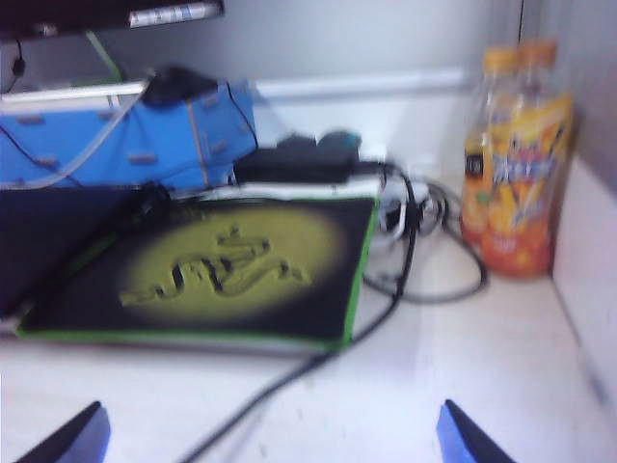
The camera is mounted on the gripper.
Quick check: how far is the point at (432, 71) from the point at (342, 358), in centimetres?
They're about 48.3 centimetres apart.
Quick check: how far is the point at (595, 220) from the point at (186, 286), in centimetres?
They're about 33.4 centimetres apart.
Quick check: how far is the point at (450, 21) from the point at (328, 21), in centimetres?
They're about 18.1 centimetres apart.
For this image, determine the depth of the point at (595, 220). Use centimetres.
33.8 centimetres.
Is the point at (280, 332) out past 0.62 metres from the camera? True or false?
False
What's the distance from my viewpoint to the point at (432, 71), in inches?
Maybe 26.3 inches.
